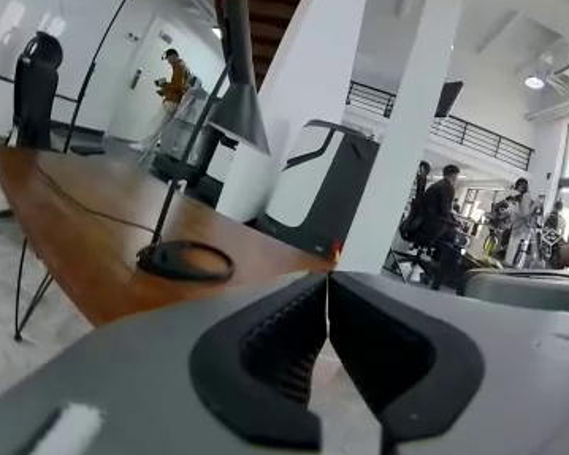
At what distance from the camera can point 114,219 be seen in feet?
1.85

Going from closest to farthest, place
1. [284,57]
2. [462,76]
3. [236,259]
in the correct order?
[236,259], [284,57], [462,76]

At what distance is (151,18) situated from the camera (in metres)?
2.46

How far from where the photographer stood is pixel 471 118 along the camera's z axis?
5.64m

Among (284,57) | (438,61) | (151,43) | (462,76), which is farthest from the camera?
(462,76)

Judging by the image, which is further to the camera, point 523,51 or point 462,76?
point 462,76

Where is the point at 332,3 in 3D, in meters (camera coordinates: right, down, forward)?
(0.345, -1.865, 1.414)

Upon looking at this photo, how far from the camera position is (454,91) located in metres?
1.35

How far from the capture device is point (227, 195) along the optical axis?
1.62m

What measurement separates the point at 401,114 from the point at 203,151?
7.181 feet

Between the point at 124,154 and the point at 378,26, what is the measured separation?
25.062 feet

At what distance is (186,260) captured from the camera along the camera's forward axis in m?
0.52

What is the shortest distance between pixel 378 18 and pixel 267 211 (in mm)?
7677

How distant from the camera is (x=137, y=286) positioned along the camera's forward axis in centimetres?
41.2

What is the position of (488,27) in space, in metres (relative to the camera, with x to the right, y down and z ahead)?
(5.533, -5.107, 3.472)

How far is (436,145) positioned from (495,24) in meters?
4.01

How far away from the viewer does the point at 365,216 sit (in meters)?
1.15

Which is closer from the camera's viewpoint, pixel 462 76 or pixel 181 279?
pixel 181 279

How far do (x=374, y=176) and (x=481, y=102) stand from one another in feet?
26.46

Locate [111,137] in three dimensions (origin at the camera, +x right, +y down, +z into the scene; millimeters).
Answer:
(-2712, -1200, 3191)

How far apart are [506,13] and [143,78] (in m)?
8.24

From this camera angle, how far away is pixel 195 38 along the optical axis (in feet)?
11.13

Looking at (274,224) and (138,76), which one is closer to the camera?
(274,224)
